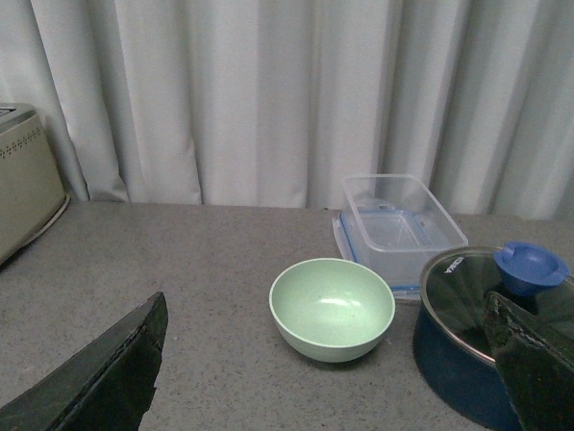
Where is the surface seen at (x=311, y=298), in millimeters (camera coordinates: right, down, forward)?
(31, 103, 476)

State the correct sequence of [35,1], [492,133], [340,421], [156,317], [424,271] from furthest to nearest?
1. [492,133]
2. [35,1]
3. [424,271]
4. [340,421]
5. [156,317]

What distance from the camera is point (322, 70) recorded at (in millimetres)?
598

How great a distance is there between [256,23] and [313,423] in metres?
0.508

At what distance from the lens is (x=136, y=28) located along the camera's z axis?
1.772ft

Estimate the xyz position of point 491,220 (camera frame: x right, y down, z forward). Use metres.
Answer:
(0.372, 0.010, 0.692)

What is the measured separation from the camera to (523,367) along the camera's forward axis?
85 millimetres

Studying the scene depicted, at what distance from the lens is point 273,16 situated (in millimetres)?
539

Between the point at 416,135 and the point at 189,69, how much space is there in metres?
0.387

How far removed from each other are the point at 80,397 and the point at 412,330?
17.45 inches

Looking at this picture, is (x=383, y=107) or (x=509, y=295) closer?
(x=509, y=295)

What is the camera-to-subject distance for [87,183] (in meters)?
0.692

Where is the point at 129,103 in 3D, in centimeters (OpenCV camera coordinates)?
(-25.9, -18.4, 62.5)

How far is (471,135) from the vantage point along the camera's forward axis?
0.645 m

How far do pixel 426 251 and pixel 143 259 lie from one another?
1.325 ft

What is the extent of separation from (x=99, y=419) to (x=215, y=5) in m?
0.578

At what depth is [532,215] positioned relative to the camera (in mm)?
700

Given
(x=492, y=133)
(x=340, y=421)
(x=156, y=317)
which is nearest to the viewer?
(x=156, y=317)

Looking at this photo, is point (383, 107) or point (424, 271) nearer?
point (424, 271)

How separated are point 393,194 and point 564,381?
0.636m

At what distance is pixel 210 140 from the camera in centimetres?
64.9

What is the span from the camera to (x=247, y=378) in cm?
39.6

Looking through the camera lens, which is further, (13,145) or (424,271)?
(13,145)
